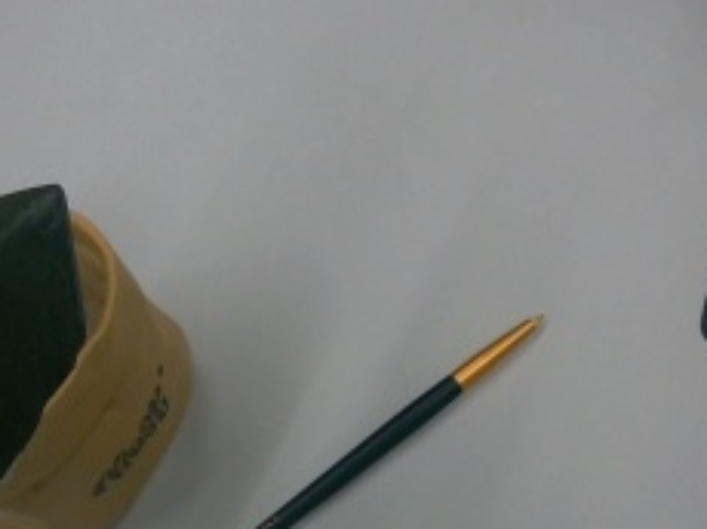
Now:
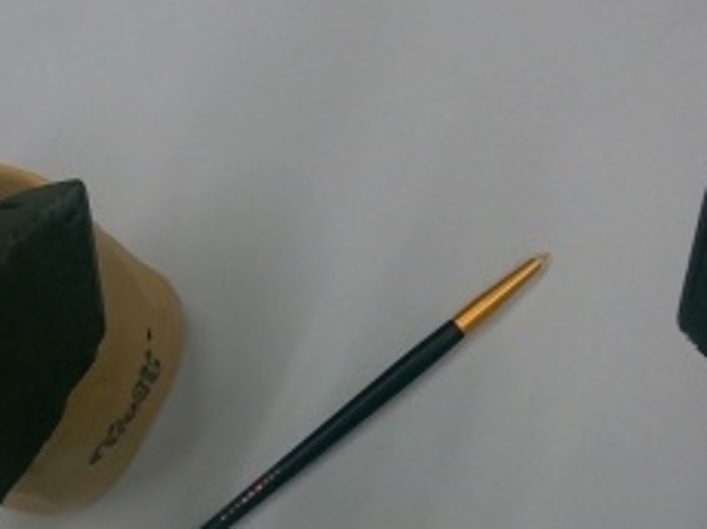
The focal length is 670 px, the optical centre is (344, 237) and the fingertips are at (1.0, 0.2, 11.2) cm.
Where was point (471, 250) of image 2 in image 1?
[471, 310]
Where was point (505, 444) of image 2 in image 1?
[505, 498]
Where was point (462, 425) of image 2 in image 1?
[462, 479]
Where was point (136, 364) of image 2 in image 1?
[145, 397]
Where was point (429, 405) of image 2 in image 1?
[429, 458]
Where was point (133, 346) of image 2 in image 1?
[144, 378]
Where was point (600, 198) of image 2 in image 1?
[594, 265]
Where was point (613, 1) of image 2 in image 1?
[606, 93]
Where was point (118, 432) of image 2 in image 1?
[123, 464]
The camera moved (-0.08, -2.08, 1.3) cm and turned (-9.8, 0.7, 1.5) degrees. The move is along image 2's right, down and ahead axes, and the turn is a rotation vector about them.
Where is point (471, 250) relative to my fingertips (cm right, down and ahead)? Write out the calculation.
In image 1: (471, 310)
Lens distortion: small
With the camera's turn undone = (471, 310) rotated by (9.8, -0.7, -1.5) degrees = (462, 192)
Parallax in y = 192 - 250 = -58 px
Pixels from centre = 192 - 237 = -45 px
Depth = (focal length · move down - pixels from centre · move ahead) / parallax = (670 · (-2.08) - (-45) · 1.3) / (-58) = (-1393.6 - (-58.5)) / (-58) = -1335.1 / (-58) = 23.0 cm
Right of the camera = (x - centre x) · depth / focal length = (471 - 344) · 23.0 / 670 = 4.4 cm
Down from the camera = (y - centre y) · depth / focal length = (250 - 237) · 23.0 / 670 = 0.4 cm
From the fingertips = (right, down, depth) - fingertips = (4.4, 0.4, 23.0) - (1.0, 0.2, 11.2) = (3.4, 0.2, 11.8) cm
Between the fingers? no
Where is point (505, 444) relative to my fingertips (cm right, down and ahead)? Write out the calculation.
In image 1: (505, 498)
Lens distortion: small
With the camera's turn undone = (505, 498) rotated by (9.8, -0.7, -1.5) degrees = (494, 369)
Parallax in y = 369 - 444 = -75 px
Pixels from centre = 369 - 237 = 132 px
Depth = (focal length · move down - pixels from centre · move ahead) / parallax = (670 · (-2.08) - 132 · 1.3) / (-75) = (-1393.6 - 171.6) / (-75) = -1565.2 / (-75) = 20.9 cm
Right of the camera = (x - centre x) · depth / focal length = (505 - 344) · 20.9 / 670 = 5.0 cm
Down from the camera = (y - centre y) · depth / focal length = (444 - 237) · 20.9 / 670 = 6.5 cm
From the fingertips = (right, down, depth) - fingertips = (5.0, 6.5, 20.9) - (1.0, 0.2, 11.2) = (4.0, 6.3, 9.7) cm
Between the fingers? no
